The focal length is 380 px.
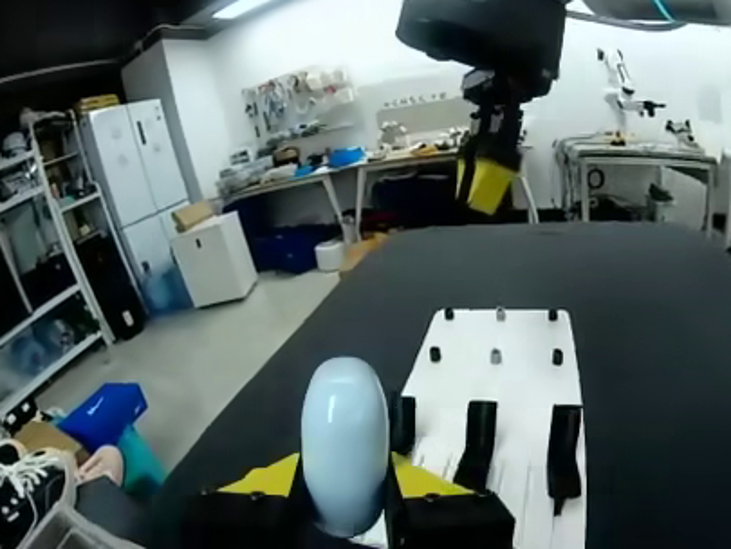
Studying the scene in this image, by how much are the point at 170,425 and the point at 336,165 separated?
7.161 feet

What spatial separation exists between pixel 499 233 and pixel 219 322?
87.28 inches

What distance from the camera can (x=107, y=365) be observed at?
7.315 feet

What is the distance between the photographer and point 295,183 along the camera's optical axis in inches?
114.96

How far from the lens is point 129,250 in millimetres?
2721

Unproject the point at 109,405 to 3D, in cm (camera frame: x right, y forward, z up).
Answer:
(-85.8, 100.9, -41.7)

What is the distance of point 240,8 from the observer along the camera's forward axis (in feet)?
8.64

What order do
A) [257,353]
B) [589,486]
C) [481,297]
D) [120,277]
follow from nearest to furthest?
1. [589,486]
2. [481,297]
3. [257,353]
4. [120,277]

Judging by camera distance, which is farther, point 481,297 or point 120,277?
point 120,277

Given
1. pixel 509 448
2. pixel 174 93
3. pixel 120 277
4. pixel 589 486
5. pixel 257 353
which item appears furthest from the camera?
pixel 174 93

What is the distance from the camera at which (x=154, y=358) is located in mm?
2181

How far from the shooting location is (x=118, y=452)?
600mm

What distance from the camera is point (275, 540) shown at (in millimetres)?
56

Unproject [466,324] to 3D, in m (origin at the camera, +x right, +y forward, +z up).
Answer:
(0.113, 0.413, -0.054)

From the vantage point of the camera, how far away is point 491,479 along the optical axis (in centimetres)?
22.1

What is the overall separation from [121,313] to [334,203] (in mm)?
1929

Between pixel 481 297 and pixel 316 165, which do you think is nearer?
pixel 481 297

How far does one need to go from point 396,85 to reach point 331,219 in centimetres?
133.5

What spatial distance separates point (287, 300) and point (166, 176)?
1769mm

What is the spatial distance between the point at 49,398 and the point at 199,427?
1.58 metres

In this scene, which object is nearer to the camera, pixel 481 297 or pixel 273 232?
pixel 481 297

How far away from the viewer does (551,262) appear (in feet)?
1.76

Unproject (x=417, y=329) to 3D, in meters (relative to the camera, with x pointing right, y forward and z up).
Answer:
(0.061, 0.440, -0.064)
